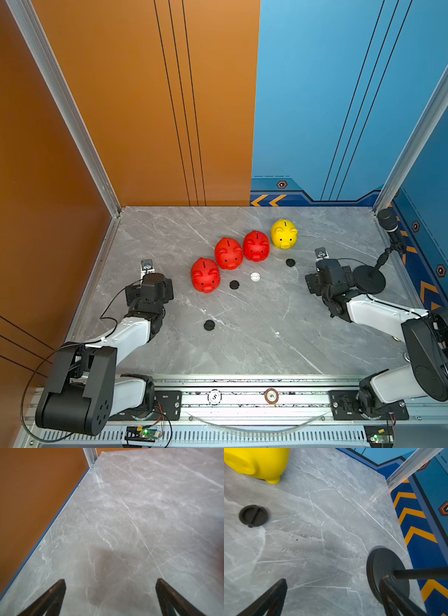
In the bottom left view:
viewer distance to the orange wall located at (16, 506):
210 millimeters
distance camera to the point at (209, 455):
264 millimeters
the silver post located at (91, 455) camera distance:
410 millimeters
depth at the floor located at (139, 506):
223 millimeters
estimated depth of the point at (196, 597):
130 millimeters
